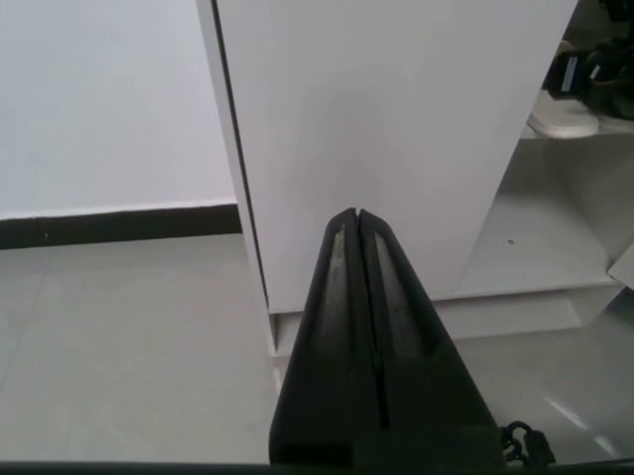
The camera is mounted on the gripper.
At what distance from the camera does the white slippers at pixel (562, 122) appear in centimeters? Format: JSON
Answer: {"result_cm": 36.7}
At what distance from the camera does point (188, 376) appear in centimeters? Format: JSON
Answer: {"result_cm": 54.2}
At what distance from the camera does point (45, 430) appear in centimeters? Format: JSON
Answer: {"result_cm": 50.5}
